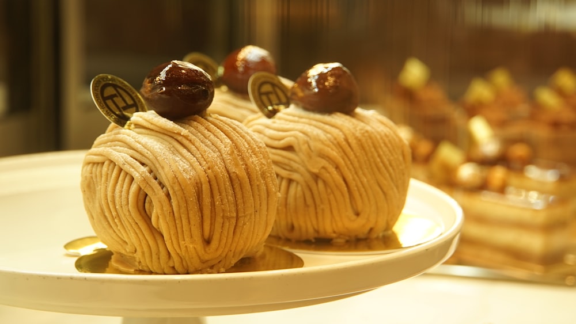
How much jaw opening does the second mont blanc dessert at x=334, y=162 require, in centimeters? Probably around 7.1 centimeters.
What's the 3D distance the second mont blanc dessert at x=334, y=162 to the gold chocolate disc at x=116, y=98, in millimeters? They're about 91 millimeters apart.
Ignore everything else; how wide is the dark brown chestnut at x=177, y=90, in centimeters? Around 2.7 centimeters, I'd say.
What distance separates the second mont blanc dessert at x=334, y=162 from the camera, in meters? The camera is 0.423 meters from the second mont blanc dessert at x=334, y=162.
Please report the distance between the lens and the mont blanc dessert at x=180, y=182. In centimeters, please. Estimated at 36.2 centimeters.
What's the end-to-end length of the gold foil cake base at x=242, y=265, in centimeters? I make the gold foil cake base at x=242, y=265 about 8.4 centimeters.
